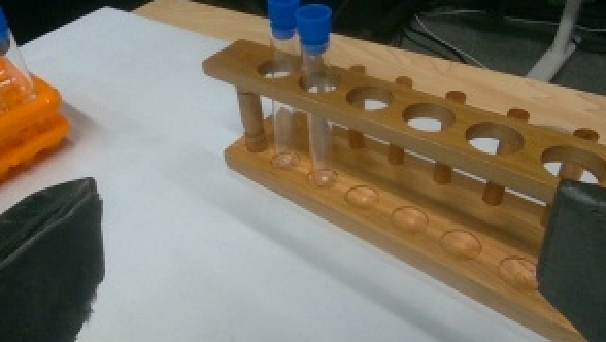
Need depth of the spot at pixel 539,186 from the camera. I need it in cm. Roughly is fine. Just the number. 17
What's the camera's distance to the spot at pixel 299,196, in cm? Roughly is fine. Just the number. 28
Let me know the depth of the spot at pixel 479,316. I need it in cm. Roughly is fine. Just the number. 22
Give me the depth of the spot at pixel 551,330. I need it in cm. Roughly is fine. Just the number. 21
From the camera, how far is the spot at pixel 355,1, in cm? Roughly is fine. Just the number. 160
